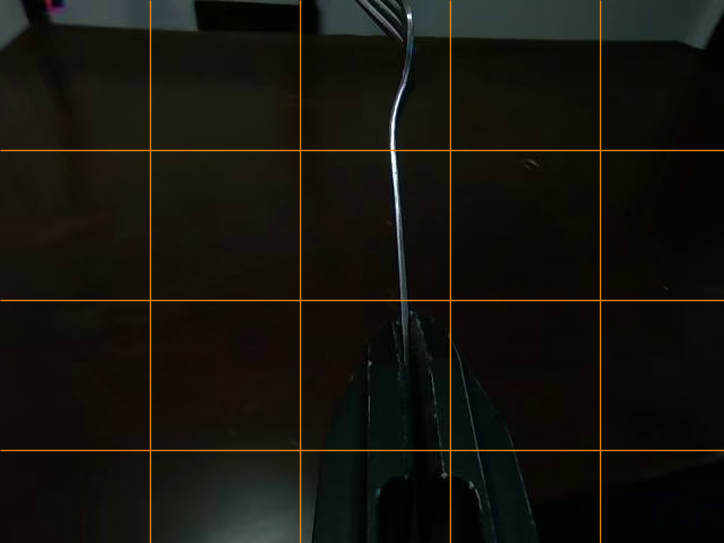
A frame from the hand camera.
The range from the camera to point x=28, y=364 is 198 millimeters.
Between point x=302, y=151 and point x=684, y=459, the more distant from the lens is point x=302, y=151.
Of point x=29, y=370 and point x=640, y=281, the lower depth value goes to point x=29, y=370.
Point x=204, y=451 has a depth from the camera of 175 millimeters.
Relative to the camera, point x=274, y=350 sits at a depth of 217 millimeters.
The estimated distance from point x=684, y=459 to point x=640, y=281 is 122 millimeters.
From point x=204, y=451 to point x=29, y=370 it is 88 millimeters.
